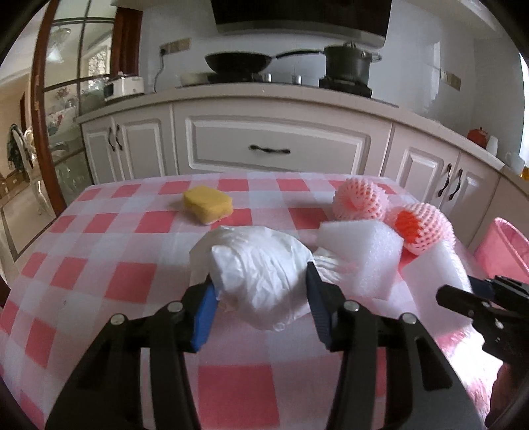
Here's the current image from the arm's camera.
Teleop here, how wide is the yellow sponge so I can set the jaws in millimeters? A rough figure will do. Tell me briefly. Edge to edge, the yellow sponge spans 55 millimeters.
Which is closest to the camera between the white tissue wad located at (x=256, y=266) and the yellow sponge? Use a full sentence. Depth-wise, of the white tissue wad located at (x=256, y=266) and the yellow sponge, the nearer is the white tissue wad.
